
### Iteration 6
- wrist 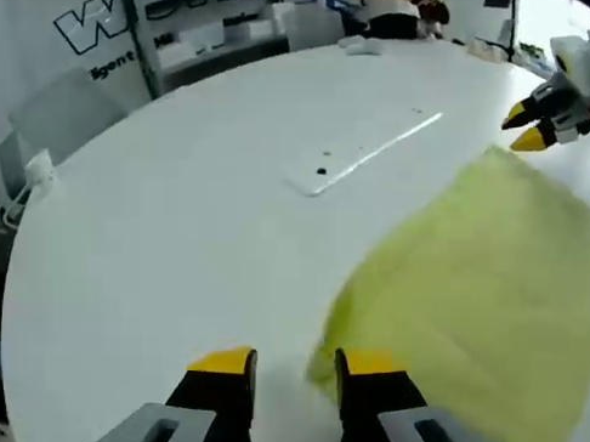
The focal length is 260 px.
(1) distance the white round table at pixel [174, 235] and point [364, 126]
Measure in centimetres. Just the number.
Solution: 26.5

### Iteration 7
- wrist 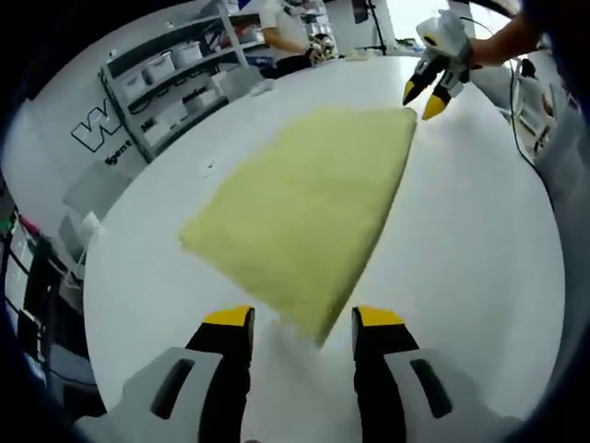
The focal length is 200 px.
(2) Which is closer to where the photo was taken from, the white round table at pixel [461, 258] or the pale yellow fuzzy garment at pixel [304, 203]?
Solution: white round table
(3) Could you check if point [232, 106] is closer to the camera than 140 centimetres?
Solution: Yes
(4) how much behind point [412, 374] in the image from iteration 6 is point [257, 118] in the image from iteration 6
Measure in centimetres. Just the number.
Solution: 25.3

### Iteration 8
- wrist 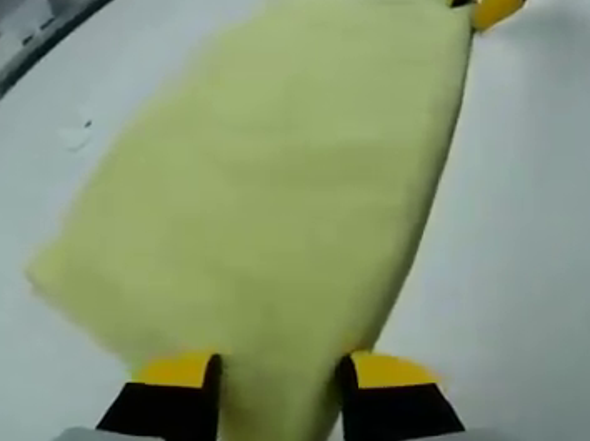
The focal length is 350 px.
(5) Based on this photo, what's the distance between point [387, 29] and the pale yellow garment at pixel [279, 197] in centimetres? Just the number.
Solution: 16.9
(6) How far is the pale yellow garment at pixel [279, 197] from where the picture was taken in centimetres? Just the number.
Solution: 17.2
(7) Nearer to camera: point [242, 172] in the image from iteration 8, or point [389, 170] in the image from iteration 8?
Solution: point [389, 170] in the image from iteration 8

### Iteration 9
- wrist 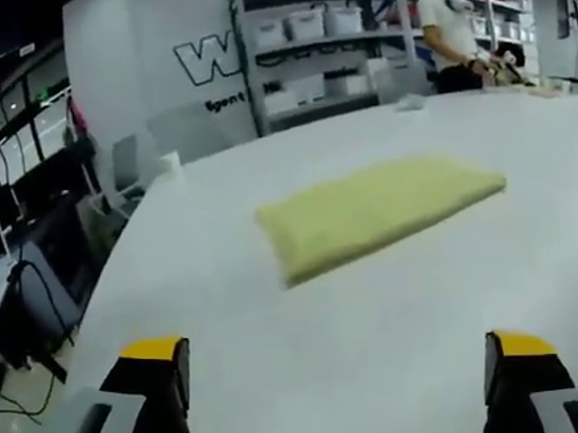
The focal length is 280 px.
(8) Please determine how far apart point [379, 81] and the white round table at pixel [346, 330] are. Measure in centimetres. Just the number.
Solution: 227.4
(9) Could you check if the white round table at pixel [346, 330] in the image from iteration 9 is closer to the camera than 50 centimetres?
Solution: Yes
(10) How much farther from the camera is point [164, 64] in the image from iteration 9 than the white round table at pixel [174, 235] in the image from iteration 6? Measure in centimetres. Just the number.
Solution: 197.4
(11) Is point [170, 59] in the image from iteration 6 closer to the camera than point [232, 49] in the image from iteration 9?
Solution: Yes
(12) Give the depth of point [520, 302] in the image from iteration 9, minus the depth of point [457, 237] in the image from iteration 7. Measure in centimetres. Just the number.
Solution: 4.9
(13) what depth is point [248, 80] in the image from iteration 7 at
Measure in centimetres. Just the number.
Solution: 167.0
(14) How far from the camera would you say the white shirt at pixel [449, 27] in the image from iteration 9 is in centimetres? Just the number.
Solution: 118.6
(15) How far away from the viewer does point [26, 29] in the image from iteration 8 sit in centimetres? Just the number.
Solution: 138.3
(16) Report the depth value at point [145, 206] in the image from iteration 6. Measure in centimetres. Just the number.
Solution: 26.0
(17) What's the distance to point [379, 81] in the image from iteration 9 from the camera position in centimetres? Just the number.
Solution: 203.1
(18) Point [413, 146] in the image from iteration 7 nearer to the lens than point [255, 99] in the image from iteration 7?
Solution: Yes
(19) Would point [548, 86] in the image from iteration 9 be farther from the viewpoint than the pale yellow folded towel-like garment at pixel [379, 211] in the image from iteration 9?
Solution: Yes
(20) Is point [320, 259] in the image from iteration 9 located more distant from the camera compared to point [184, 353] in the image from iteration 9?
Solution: Yes
